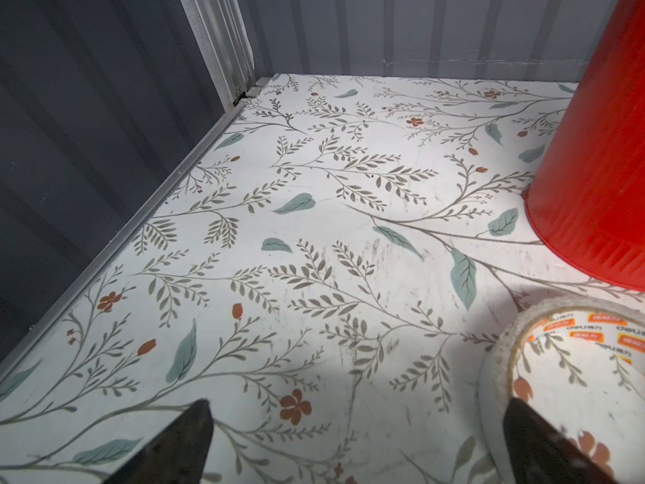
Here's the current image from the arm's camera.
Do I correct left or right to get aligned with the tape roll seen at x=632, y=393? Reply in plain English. With respect to the fingers, the tape roll seen at x=632, y=393 is located on the right.
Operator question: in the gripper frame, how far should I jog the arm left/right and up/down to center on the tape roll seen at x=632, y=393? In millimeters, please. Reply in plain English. To line the gripper up with the tape roll seen at x=632, y=393 in its own frame, it should move 127 millimeters to the right and 27 millimeters down.
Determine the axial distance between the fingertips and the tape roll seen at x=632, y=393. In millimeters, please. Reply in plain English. The approach depth from the fingertips to the tape roll seen at x=632, y=393 is about 29 millimeters.
